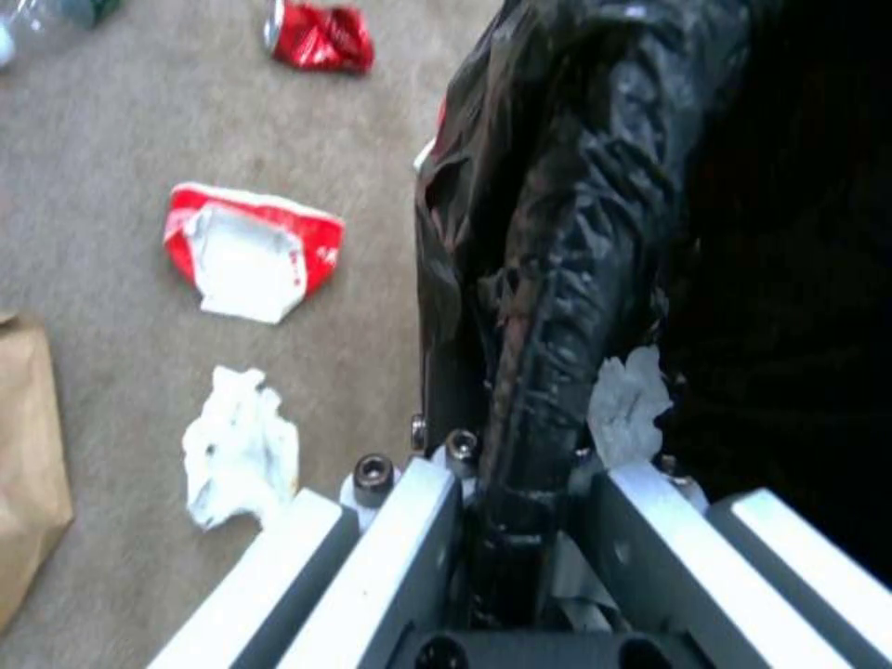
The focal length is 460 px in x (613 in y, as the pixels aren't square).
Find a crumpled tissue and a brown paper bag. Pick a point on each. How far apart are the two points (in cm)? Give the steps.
Crumpled tissue: pixel (240, 449), depth ≈ 37.0 cm
Brown paper bag: pixel (28, 446), depth ≈ 31.1 cm
Gap across the image ≈ 12.0 cm
Depth gap = 37.0 - 31.1 = 5.9 cm
Distance = √(gap across the image² + depth gap²) = √(12.0² + 5.9²) = 13.4 cm
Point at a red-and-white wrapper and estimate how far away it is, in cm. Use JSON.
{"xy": [250, 253], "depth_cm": 41.1}
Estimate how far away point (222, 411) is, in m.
0.380
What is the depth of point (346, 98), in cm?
56.4
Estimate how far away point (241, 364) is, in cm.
40.7
